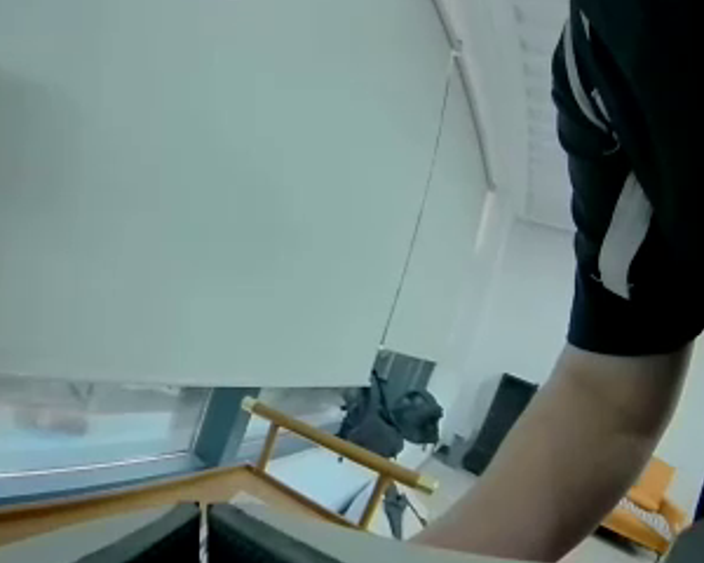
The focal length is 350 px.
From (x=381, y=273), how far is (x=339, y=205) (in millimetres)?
465

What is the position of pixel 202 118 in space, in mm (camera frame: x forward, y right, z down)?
(623, -262, -325)

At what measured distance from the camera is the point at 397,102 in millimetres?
1417

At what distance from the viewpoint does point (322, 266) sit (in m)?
1.101

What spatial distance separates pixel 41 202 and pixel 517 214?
4.376 meters

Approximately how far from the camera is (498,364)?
3852 mm

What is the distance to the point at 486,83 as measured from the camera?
8.275 feet

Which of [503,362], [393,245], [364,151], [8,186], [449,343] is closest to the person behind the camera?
[8,186]

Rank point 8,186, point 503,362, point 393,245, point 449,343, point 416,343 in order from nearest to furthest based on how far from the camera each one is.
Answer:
point 8,186 < point 393,245 < point 416,343 < point 449,343 < point 503,362

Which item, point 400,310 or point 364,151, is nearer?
point 364,151

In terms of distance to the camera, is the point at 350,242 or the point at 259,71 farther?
the point at 350,242

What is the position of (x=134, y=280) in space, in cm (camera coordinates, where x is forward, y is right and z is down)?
(54.0, -37.1, -1.0)

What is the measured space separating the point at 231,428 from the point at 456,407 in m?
3.399

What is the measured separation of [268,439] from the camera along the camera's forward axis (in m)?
0.665

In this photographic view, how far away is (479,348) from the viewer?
394.5 cm

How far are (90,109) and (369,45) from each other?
1.028m

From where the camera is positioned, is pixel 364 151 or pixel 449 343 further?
pixel 449 343

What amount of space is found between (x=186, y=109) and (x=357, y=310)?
96.4 centimetres

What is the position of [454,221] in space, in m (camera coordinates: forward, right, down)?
(2.424, 0.655, -0.379)

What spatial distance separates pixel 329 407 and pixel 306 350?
886mm

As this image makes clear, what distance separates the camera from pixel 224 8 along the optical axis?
623 mm

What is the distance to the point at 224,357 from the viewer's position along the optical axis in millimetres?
782

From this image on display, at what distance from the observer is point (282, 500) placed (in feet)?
1.929
